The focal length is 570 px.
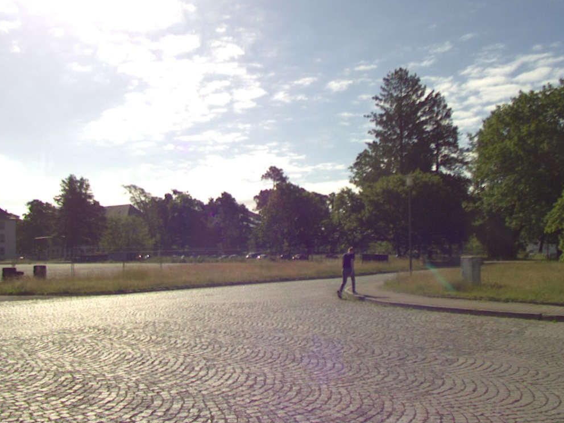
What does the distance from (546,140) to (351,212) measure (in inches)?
962

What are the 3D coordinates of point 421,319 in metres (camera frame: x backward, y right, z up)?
(-13.34, 3.18, -2.44)

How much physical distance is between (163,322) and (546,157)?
2099 inches

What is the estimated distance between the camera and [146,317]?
13.7 metres

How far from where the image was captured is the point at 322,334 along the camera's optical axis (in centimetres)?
1035

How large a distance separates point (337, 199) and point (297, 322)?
6652cm

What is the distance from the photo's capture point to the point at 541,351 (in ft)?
28.6

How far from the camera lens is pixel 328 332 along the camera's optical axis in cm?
1093

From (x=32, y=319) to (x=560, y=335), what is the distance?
11.4 m

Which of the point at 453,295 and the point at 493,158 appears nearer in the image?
the point at 453,295

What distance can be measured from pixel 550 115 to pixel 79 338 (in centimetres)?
5635

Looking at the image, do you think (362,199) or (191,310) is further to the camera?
(362,199)

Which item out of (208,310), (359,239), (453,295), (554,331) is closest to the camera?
(554,331)

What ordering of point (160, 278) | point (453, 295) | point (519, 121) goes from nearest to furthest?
1. point (453, 295)
2. point (160, 278)
3. point (519, 121)

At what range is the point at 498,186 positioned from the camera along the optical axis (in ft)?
203

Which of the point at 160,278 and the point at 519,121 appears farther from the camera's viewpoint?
the point at 519,121

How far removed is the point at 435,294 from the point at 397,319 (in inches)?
235

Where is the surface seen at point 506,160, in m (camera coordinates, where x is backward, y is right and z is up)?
(-58.48, 21.70, 4.79)

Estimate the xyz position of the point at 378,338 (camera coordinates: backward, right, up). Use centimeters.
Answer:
(-996, 165, -215)

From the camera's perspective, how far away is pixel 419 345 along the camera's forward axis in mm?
9276

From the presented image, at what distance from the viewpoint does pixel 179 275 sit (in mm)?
35332

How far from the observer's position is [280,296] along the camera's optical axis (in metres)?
22.3

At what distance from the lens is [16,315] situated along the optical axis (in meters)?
14.3
